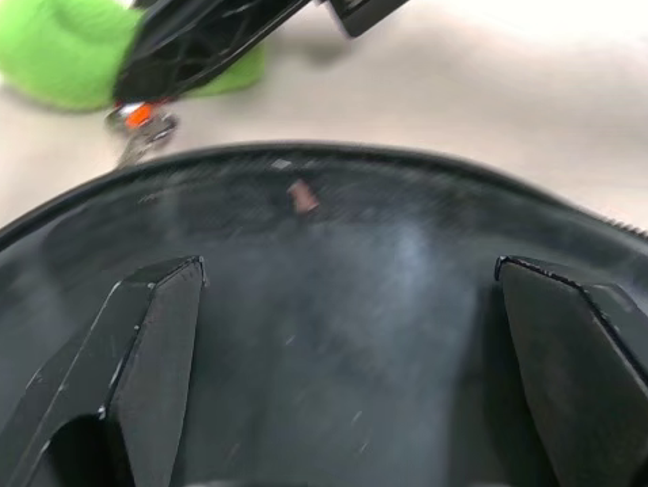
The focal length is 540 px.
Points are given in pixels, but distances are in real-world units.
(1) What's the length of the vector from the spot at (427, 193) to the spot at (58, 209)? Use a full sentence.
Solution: The vector from the spot at (427, 193) to the spot at (58, 209) has a length of 8.3 cm.
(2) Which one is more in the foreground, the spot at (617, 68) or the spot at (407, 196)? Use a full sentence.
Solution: Between the spot at (617, 68) and the spot at (407, 196), the one that comes first in depth is the spot at (407, 196).
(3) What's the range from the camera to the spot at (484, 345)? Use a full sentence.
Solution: The camera's distance to the spot at (484, 345) comes out to 10.3 cm.
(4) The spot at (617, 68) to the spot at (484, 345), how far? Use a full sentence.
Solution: In the real scene, the spot at (617, 68) and the spot at (484, 345) are separated by 13.2 cm, point to point.
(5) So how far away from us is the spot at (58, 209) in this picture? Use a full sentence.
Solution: The spot at (58, 209) has a depth from the camera of 11.7 cm.
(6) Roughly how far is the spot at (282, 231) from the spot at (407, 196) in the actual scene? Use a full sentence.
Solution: Taking depth into account, the spot at (282, 231) and the spot at (407, 196) are 2.9 cm apart.
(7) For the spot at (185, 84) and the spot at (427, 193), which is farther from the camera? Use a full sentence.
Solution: As for the spot at (185, 84) and the spot at (427, 193), the farther away is the spot at (185, 84).
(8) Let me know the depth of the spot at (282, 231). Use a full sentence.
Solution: Judging by eye, the spot at (282, 231) is 11.9 cm from the camera.
